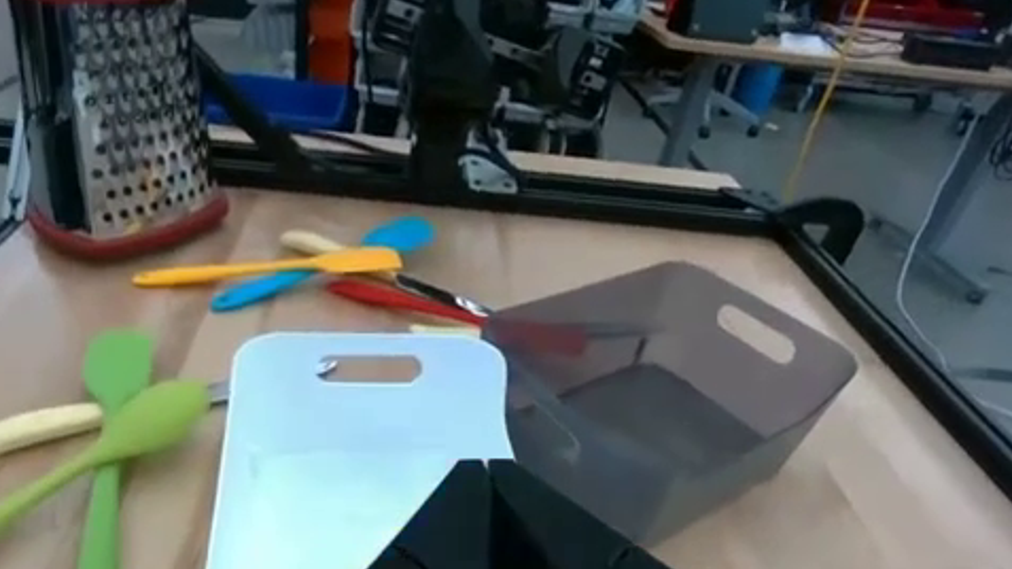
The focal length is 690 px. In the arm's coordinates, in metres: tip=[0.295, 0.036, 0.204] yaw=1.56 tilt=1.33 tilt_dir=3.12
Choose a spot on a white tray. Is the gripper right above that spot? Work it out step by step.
White tray: at (338, 493)
Spot straight below the gripper: below the image
Gap right in the image ≈ -0.041 m
Gap up in the image ≈ 0.191 m
Image right, in the arm's axes = (cos(yaw), sin(yaw)) = (cos(1.56), sin(1.56)) = (0.011, 1.000)
Image up, in the arm's axes = (-sin(yaw), cos(yaw)) = (-1.000, 0.011)
Move = gap right · image right + gap up · image up = -0.041 · (0.011, 1.000) + 0.191 · (-1.000, 0.011) = (-0.191, -0.039) m
Goal = tip + move = (0.295, 0.036) + (-0.191, -0.039) = (0.104, -0.003) m
Length of the move = √((-0.191)² + (-0.039)²) = 0.195 m
Lined up (within 0.02 m)? 0.195 ≥ 0.02, so no
